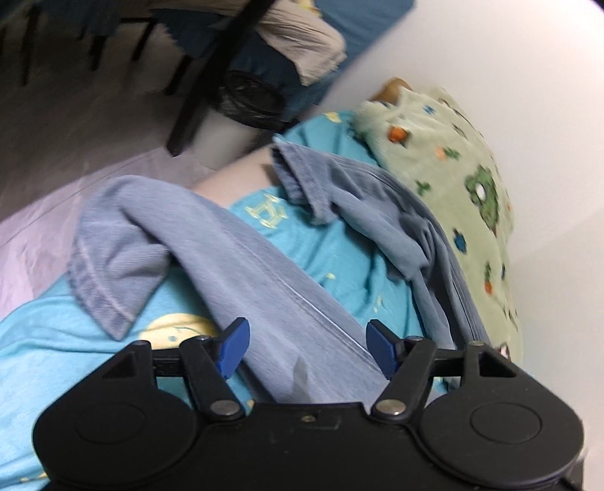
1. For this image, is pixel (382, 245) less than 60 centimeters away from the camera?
Yes
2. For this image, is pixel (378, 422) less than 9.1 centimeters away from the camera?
Yes
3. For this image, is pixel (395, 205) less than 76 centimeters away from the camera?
Yes
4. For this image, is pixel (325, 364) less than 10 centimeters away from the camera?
No
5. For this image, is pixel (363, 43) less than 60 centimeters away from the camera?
No
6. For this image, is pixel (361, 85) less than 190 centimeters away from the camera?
Yes
